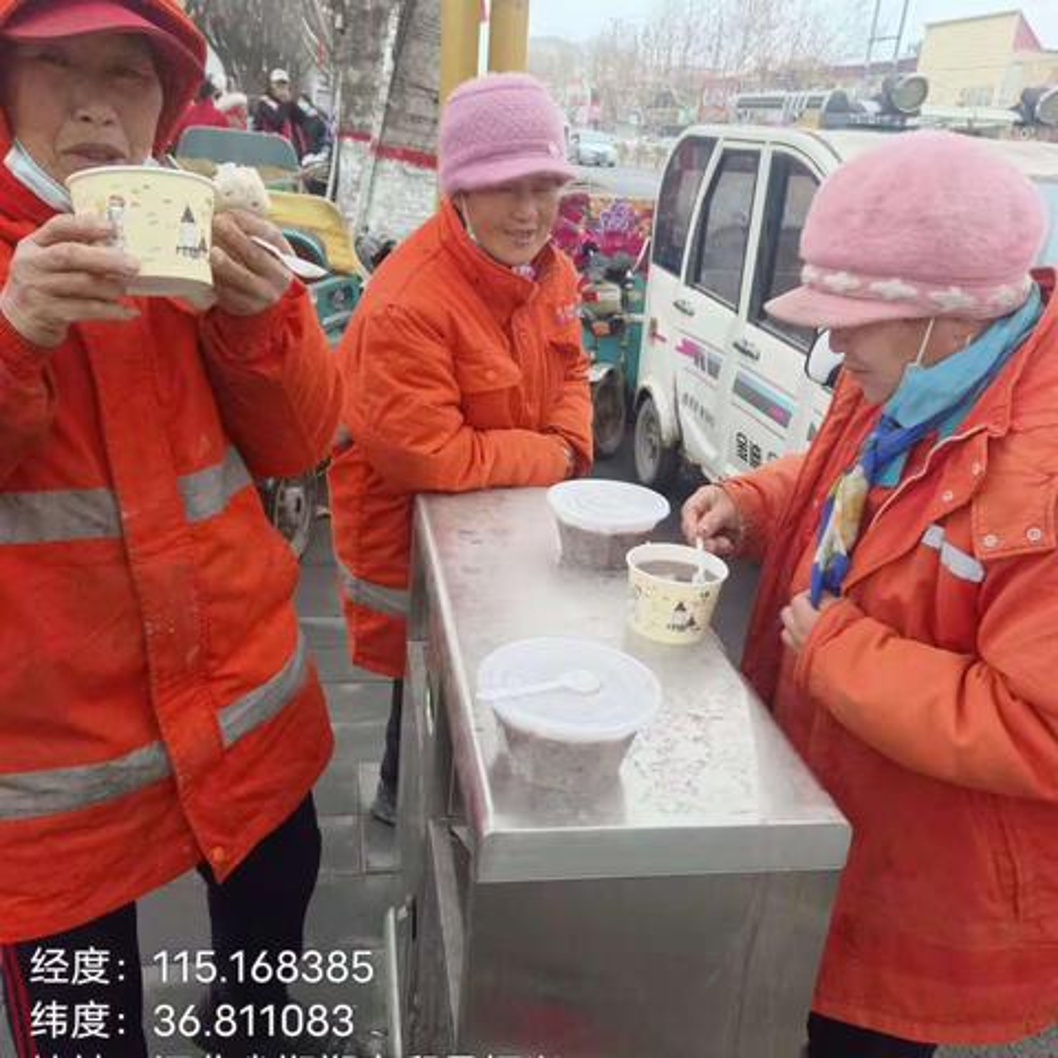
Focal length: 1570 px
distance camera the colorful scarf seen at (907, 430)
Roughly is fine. 58 in
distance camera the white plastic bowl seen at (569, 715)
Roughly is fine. 51 in
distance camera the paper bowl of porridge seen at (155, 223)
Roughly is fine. 53 in
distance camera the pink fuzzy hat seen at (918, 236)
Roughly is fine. 55 in
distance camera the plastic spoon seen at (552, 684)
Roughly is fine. 53 in
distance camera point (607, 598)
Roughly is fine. 64 in
